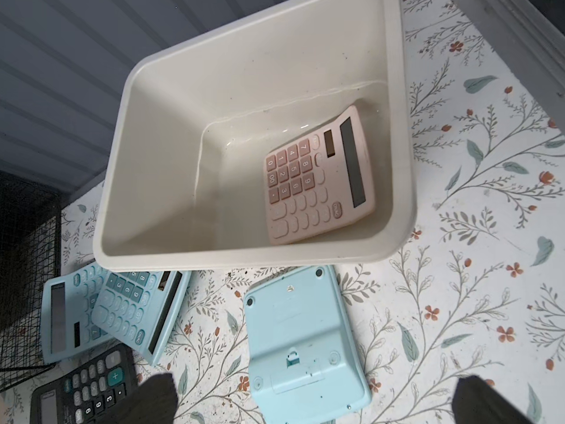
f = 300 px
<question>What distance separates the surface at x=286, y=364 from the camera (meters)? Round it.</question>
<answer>0.30 meters</answer>
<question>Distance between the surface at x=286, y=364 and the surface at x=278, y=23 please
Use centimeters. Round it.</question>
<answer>31 centimeters</answer>
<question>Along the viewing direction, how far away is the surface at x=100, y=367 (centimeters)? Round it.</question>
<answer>44 centimeters</answer>
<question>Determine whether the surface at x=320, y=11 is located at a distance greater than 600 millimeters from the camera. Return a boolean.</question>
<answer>false</answer>
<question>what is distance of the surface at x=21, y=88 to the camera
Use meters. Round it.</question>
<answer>0.46 meters</answer>
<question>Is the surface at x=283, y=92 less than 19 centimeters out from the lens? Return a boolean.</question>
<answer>false</answer>
